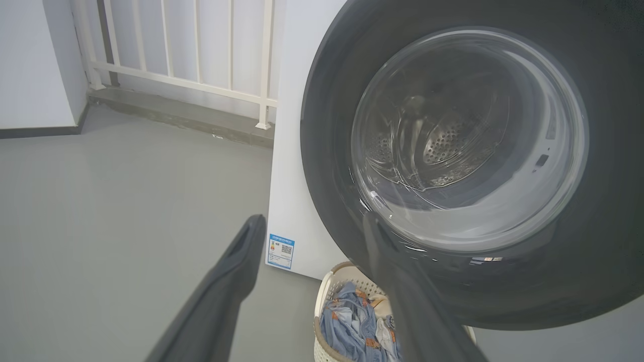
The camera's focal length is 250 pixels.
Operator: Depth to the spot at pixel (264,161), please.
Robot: Approximately 1.214 m.
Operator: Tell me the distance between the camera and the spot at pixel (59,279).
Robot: Estimated at 0.552 m.
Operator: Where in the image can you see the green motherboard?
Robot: The camera can't see the green motherboard from here.
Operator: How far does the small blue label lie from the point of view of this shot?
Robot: Somewhere near 0.640 m.
